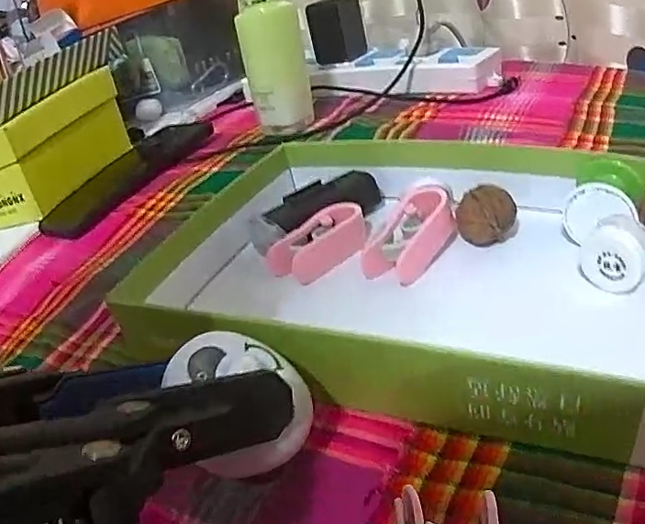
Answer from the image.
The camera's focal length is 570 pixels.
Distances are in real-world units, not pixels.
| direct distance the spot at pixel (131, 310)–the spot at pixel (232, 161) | 0.23 m. |
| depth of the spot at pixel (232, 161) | 0.43 m. |
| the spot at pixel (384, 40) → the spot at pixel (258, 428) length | 0.60 m. |
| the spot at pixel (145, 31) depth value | 0.61 m. |
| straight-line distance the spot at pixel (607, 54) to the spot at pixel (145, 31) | 0.50 m. |
